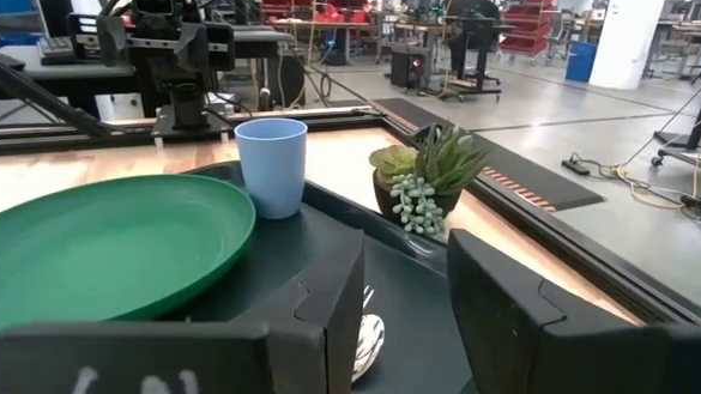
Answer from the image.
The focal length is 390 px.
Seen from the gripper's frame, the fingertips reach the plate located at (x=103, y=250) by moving 26.7 centimetres to the left, 14.0 centimetres down and 23.0 centimetres forward.
